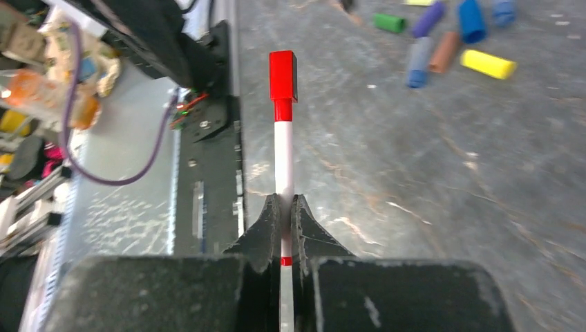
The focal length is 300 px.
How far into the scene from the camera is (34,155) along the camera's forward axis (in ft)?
6.413

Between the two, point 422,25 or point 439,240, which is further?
point 422,25

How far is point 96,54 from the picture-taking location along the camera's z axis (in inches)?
26.90

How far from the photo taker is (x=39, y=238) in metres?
0.642

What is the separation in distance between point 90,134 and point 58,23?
23.0 centimetres

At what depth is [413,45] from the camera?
0.825 feet

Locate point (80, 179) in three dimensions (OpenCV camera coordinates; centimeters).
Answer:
(-44.5, 2.6, 62.4)

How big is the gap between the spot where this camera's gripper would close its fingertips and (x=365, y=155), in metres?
0.126

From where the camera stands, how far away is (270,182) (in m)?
0.308

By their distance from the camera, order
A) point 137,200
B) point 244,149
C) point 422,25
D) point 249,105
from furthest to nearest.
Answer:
point 137,200 > point 249,105 > point 244,149 > point 422,25

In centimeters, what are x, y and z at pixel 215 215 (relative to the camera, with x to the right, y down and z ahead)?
(-8.7, 5.5, 34.2)

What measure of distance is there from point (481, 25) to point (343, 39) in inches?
5.07

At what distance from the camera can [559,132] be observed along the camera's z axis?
0.181 metres

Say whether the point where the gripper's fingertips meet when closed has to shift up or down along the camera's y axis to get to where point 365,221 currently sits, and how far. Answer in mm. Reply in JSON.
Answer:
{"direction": "down", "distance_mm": 26}

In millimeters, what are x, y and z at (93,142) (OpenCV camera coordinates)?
(-431, -53, 646)

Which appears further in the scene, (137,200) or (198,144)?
(137,200)

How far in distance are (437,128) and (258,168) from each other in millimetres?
179

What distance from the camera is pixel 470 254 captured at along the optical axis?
188 mm

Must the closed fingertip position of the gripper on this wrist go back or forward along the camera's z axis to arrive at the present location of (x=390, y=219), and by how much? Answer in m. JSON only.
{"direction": "forward", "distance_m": 0.075}

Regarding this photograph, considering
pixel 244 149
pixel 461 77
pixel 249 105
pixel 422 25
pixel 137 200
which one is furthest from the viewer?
pixel 137 200

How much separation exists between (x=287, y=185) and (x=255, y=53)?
30.3cm

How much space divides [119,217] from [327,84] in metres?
0.389

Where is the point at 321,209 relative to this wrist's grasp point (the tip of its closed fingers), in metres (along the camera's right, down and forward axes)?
(0.028, 0.020, 0.113)

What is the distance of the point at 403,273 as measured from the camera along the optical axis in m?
0.033

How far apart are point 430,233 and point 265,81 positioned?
25.3 centimetres

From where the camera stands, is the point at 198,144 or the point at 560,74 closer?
the point at 560,74

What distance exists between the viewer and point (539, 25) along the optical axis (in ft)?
0.674
